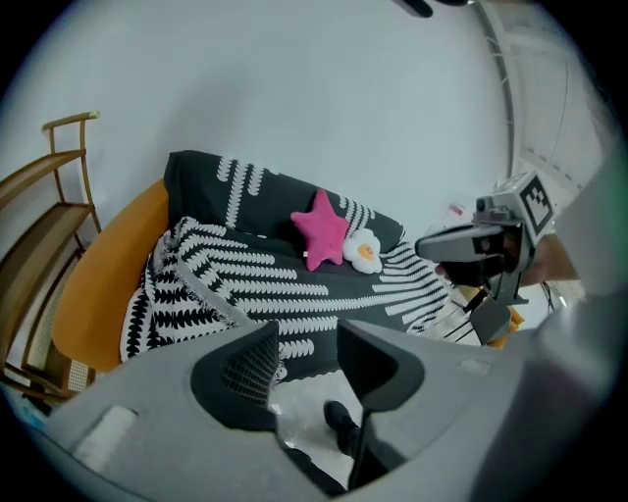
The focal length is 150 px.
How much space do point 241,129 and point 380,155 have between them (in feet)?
2.299

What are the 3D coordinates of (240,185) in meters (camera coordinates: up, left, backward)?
(0.256, 0.289, -0.534)

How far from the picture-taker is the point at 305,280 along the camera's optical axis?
572 mm

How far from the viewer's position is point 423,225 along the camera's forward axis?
130.3 centimetres

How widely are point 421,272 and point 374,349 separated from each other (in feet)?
4.132

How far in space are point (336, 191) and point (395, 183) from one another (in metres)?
0.452

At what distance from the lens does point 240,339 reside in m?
0.080

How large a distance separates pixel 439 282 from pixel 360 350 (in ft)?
4.094

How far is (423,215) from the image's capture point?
3.943 feet

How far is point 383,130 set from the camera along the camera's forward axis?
61.1cm

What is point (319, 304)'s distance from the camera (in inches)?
20.29

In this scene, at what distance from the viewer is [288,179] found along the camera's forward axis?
24.72 inches

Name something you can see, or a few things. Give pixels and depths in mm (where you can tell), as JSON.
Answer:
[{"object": "white egg plush", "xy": [362, 252], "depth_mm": 864}, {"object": "wooden rack", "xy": [39, 226]}, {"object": "pink star cushion", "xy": [321, 228], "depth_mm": 629}]

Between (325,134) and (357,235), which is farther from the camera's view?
(357,235)

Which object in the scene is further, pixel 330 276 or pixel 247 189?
pixel 330 276

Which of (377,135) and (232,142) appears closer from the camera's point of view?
(232,142)

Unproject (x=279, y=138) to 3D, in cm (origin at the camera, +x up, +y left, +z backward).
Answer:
(45.9, 14.0, -52.2)

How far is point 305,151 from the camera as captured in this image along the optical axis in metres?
0.592
